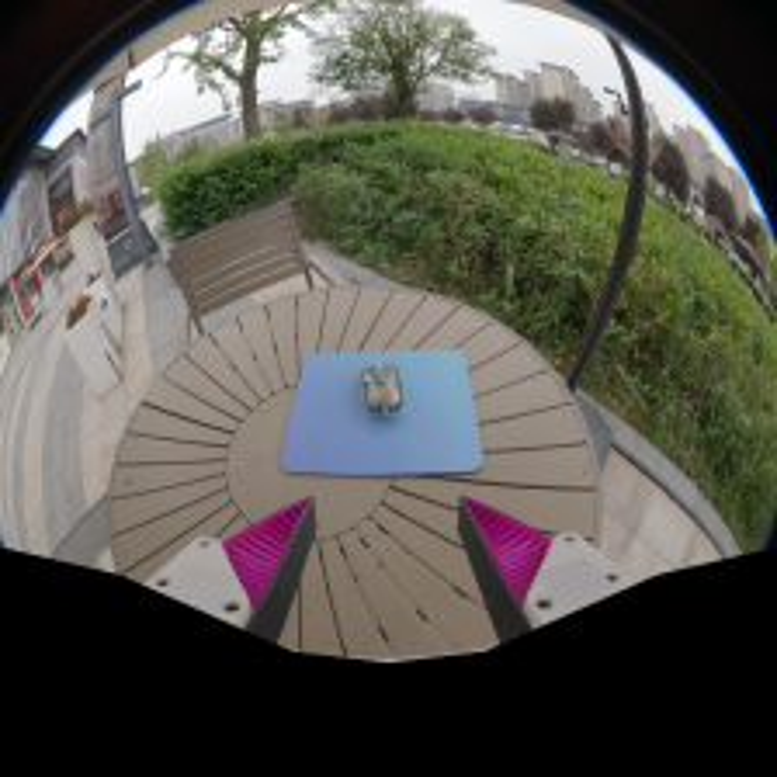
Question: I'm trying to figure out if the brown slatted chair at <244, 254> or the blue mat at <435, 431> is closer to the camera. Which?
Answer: blue mat

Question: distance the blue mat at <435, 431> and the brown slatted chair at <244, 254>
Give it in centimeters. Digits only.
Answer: 94.0

